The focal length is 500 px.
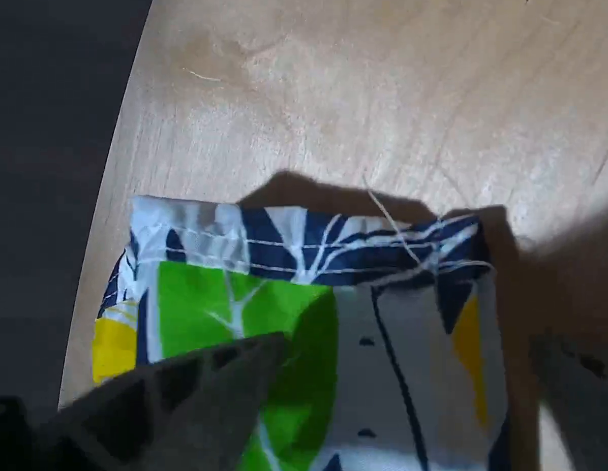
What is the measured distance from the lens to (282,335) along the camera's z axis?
4.79 inches

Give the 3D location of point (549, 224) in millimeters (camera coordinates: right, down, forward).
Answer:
(60, -2, 114)

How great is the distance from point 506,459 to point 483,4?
4.70 inches

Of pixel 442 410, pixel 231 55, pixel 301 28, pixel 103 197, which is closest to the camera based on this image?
pixel 442 410

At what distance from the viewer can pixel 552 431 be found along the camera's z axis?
113 mm

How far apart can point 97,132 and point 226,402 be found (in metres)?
0.81

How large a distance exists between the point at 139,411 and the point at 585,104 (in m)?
0.12

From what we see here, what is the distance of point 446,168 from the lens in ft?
0.45

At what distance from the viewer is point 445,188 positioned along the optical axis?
0.14m

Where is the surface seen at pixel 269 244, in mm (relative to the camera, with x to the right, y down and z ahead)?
(-9, 3, 133)

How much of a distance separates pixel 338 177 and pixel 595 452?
11.3 cm

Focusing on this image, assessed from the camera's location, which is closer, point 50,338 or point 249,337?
point 249,337

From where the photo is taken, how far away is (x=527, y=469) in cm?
11.7

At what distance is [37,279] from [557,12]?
0.93m

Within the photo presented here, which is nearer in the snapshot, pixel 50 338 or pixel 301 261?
pixel 301 261

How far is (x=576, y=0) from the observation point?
108 millimetres

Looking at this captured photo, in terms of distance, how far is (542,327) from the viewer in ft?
0.38

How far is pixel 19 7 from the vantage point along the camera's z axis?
661 mm

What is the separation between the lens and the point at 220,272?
134 millimetres

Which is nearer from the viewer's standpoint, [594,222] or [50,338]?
[594,222]

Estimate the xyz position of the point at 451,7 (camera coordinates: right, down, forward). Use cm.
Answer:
(4.2, -6.7, 13.6)

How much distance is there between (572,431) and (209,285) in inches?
3.64

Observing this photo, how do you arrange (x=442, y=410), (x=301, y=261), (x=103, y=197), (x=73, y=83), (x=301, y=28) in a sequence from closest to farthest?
(x=442, y=410), (x=301, y=261), (x=301, y=28), (x=103, y=197), (x=73, y=83)
